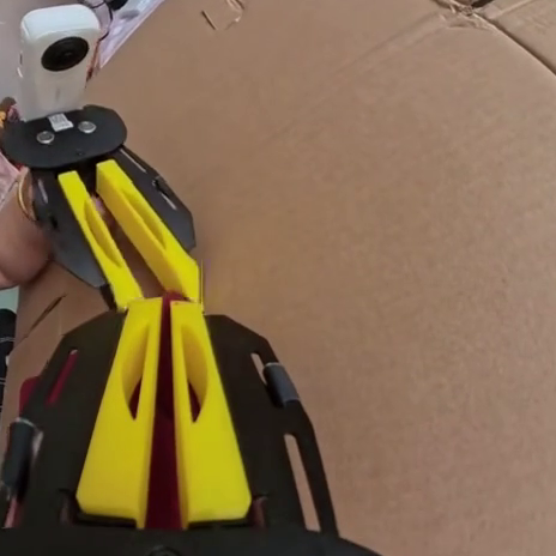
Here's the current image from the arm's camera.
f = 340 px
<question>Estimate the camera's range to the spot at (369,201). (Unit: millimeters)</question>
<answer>Maybe 281 millimeters.</answer>
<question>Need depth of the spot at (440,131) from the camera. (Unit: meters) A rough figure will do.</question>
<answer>Looks like 0.27 meters.</answer>
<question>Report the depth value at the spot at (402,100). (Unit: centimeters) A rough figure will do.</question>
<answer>About 30 centimeters from the camera.</answer>
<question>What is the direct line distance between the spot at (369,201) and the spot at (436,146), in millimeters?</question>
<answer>Estimated: 79 millimeters.</answer>
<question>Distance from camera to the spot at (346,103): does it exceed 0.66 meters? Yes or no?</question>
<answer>No.</answer>
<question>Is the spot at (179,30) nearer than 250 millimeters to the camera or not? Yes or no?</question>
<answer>No.</answer>
